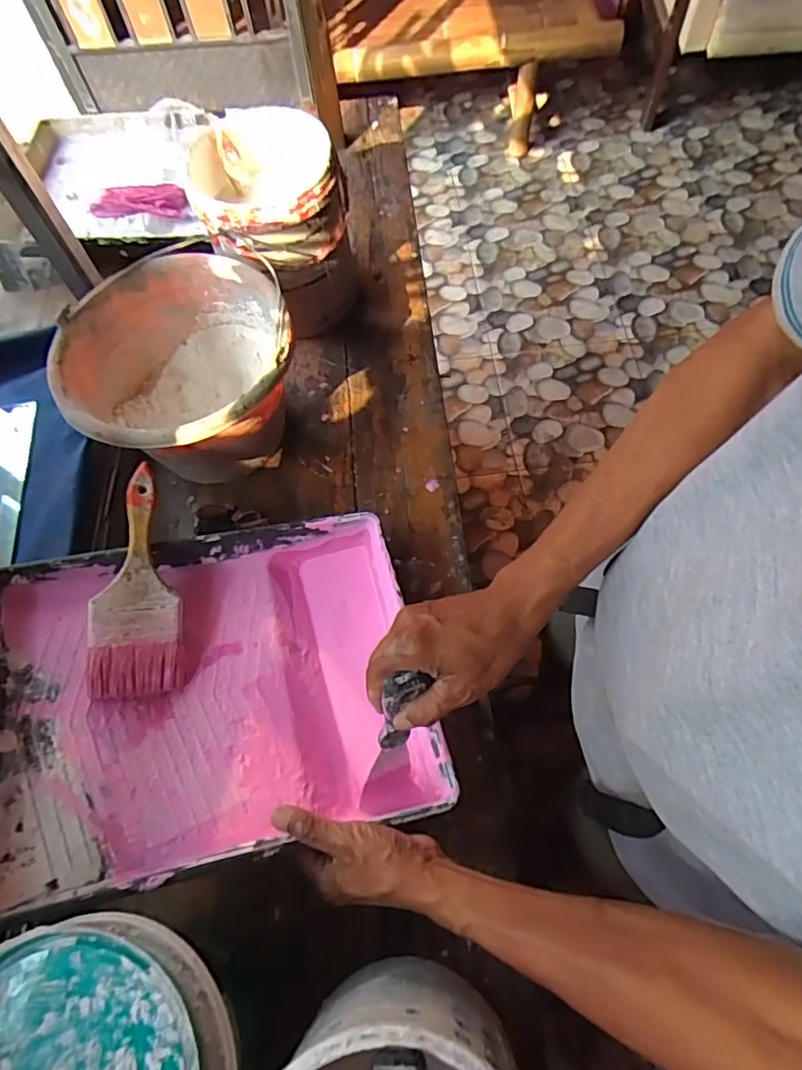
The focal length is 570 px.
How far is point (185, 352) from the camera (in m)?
0.569
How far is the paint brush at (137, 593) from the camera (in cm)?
50.9
